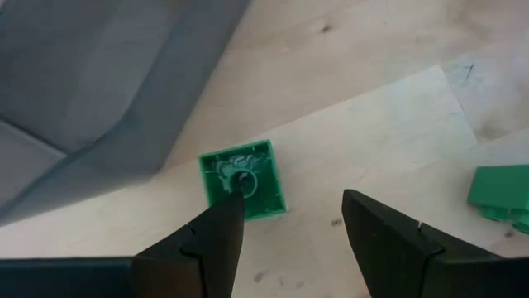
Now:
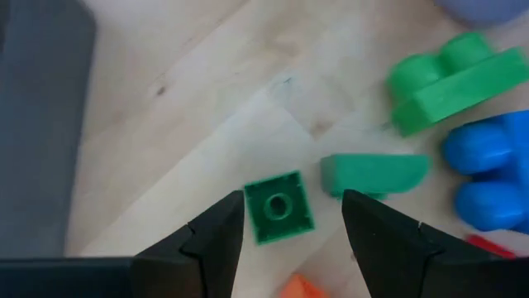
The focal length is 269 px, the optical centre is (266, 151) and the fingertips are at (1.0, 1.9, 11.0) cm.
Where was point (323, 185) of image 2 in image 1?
[469, 196]
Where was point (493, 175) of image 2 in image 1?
out of view
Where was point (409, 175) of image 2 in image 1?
out of view
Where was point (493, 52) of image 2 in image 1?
out of view
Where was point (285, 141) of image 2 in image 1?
[444, 132]
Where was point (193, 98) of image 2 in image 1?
[358, 49]
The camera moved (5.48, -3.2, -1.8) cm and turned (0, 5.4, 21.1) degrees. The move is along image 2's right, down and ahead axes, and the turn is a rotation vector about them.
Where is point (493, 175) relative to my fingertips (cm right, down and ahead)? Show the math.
In image 1: out of view, so can't triangulate
Depth: about 13.9 cm
Right of the camera: about 11.9 cm
Down from the camera: about 1.3 cm
Offset = (right, down, depth) - fingertips = (11.9, 1.3, 13.9) - (1.0, 1.9, 11.0) = (10.9, -0.6, 2.9) cm
Between the fingers? no
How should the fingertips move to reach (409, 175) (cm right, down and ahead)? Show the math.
In image 1: out of view, so can't triangulate
Depth: about 12.6 cm
Right of the camera = (x - centre x) * depth / focal length = (409 - 266) * 12.6 / 269 = 6.7 cm
Down from the camera = (y - centre y) * depth / focal length = (175 - 151) * 12.6 / 269 = 1.1 cm
Offset = (right, down, depth) - fingertips = (6.7, 1.1, 12.6) - (1.0, 1.9, 11.0) = (5.7, -0.8, 1.6) cm
Between the fingers? no
